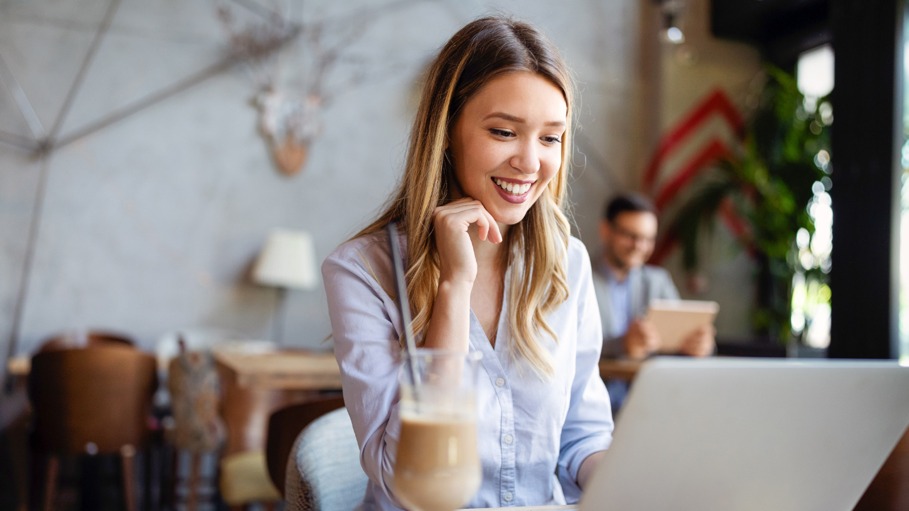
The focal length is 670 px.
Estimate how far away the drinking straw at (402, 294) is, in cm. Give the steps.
Edges: (391, 221), (416, 386)
Actual span ≈ 19.3 cm
Span in the image = √((416 - 391)² + (386 - 221)²) = 167 px
Depth = focal length · actual span / span in the image = 670 · 19.3 / 167 = 77.4 cm
